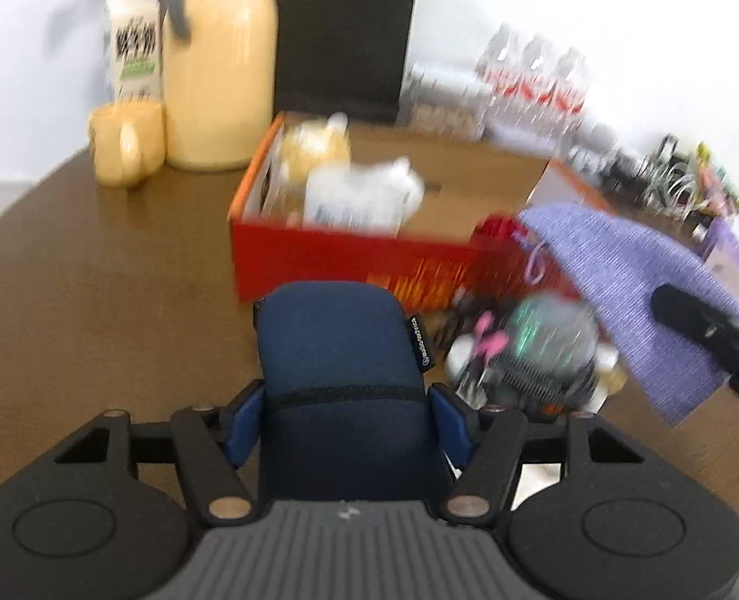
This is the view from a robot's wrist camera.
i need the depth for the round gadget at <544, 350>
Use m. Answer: 0.232
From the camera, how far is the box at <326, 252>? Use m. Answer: 0.251
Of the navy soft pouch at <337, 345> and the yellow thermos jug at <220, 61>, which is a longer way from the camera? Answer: yellow thermos jug
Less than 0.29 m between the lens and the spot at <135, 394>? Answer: Yes.
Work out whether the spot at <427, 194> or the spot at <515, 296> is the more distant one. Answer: spot at <427, 194>
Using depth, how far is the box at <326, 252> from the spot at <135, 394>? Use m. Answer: 0.147
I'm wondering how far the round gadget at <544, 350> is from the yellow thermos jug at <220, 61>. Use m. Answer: 0.417
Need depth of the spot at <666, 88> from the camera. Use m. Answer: 0.563
